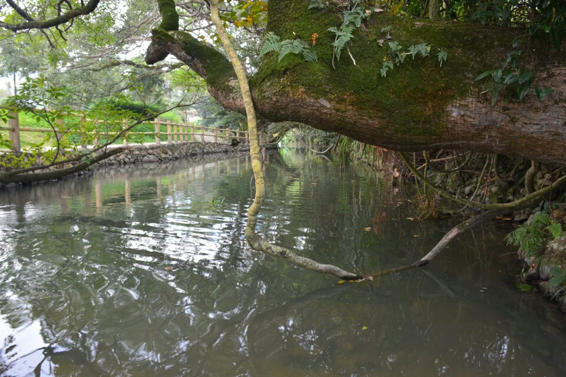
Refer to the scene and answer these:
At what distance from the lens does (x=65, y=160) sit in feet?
15.7

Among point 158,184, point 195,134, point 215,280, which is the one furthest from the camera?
point 195,134

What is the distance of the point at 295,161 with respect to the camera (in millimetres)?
20797

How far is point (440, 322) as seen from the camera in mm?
2951

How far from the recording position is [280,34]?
2545 mm

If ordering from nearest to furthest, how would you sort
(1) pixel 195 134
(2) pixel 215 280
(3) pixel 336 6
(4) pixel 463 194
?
(3) pixel 336 6, (2) pixel 215 280, (4) pixel 463 194, (1) pixel 195 134

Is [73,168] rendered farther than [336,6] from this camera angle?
Yes

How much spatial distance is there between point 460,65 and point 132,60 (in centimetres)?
1386

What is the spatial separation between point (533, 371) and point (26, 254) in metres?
5.09

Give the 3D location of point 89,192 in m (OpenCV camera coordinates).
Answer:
(-4.74, 0.09, 9.20)

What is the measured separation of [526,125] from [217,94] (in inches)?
80.8

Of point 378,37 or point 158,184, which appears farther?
point 158,184

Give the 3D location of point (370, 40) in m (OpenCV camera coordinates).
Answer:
(0.55, -0.93, 2.37)

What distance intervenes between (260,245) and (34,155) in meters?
5.26

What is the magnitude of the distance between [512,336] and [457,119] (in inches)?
68.8

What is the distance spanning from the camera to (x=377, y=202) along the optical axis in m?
7.77

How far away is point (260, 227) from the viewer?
5719 mm

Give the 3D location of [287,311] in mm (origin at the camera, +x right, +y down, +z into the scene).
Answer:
(34, 1020, 3100)

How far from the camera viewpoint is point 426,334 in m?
2.77

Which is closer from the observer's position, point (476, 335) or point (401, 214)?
point (476, 335)

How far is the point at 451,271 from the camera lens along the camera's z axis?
389 centimetres

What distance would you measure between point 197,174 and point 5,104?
856 centimetres

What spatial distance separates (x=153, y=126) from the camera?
23141 millimetres
